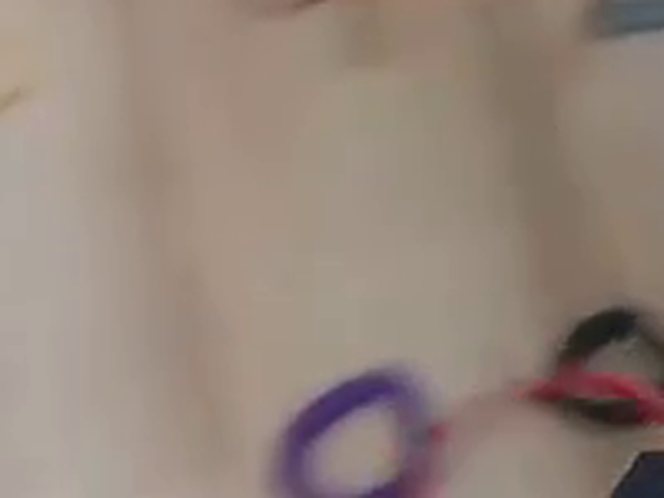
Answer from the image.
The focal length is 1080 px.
Operator: Is it the case that the spot at pixel x=396, y=1 lies farther from the camera than the spot at pixel x=582, y=453?
(a) No
(b) Yes
Robot: b
Operator: If I'm looking through this camera, how far away is the spot at pixel x=34, y=346?
(a) 37 centimeters
(b) 58 centimeters
Robot: a
Operator: Tell me the distance between the camera and the spot at pixel x=512, y=267.
(a) 38 centimeters
(b) 60 centimeters
Robot: a
